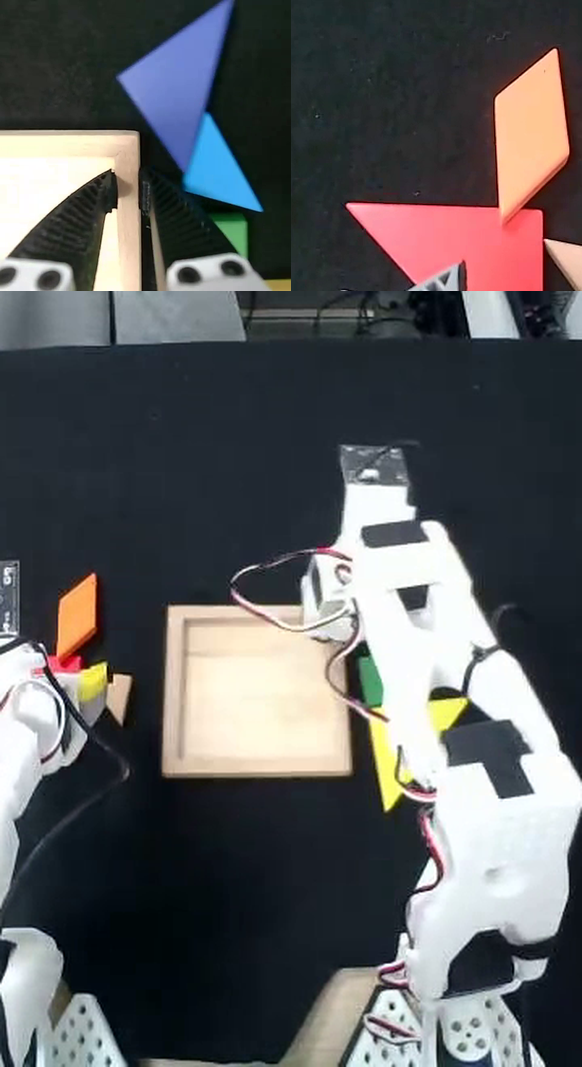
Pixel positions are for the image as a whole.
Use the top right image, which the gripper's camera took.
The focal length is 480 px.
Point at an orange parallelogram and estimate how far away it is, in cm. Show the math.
Pixel: (531, 134)
Endpoints: (495, 138), (567, 134)
Size in pixels = √((567 − 495)² + (138 − 134)²) = 72 px
Physical size ≈ 2.6 cm
Depth = focal length × physical size ÷ size in pixels = 480 × 2.6 ÷ 72 = 17.3 cm
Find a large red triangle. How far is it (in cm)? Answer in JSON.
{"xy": [481, 266], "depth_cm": 16.6}
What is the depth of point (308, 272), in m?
0.166
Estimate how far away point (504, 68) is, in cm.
19.2
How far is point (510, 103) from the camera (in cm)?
18.1
